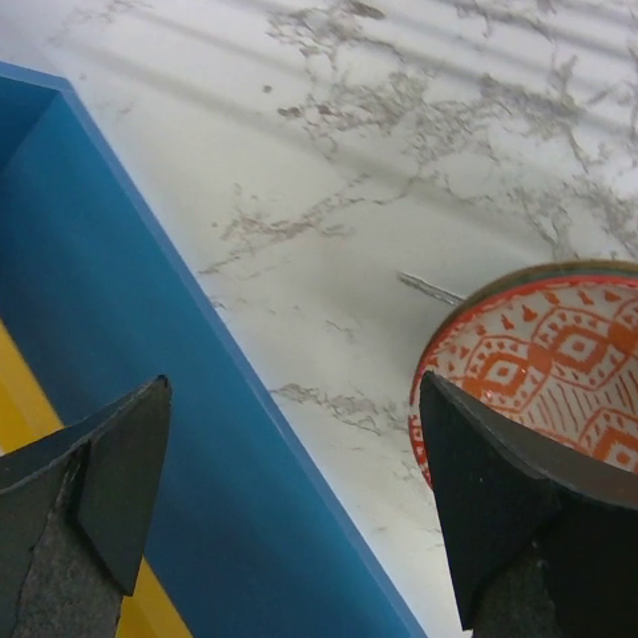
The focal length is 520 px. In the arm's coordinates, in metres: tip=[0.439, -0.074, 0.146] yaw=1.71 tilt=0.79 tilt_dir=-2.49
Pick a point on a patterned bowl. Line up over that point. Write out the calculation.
Patterned bowl: at (598, 362)
Spot straight below the gripper: (415, 308)
Error right in the picture: about 0.082 m
Error up in the picture: about -0.008 m
Picture right, in the arm's axes = (cos(yaw), sin(yaw)) = (cos(1.71), sin(1.71)) = (-0.139, 0.990)
Picture up, in the arm's axes = (-sin(yaw), cos(yaw)) = (-0.990, -0.139)
Move = error right * picture right + error up * picture up = 0.082 * (-0.139, 0.990) + (-0.008) * (-0.990, -0.139) = (-0.003, 0.082) m
Goal = tip + move = (0.439, -0.074) + (-0.003, 0.082) = (0.436, 0.008) m
Length of the move = sqrt((-0.003)^2 + 0.082^2) = 0.082 m
Lined up to begin with (within 0.02 m)? 0.082 >= 0.02, so no
